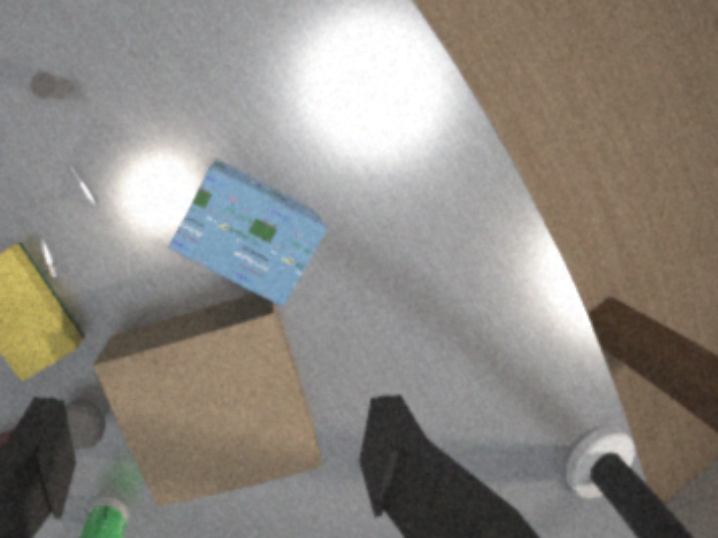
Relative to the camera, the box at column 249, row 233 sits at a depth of 406 millimetres.
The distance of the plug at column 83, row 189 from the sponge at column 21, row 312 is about 127 millimetres.
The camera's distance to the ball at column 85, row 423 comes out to 464 millimetres.
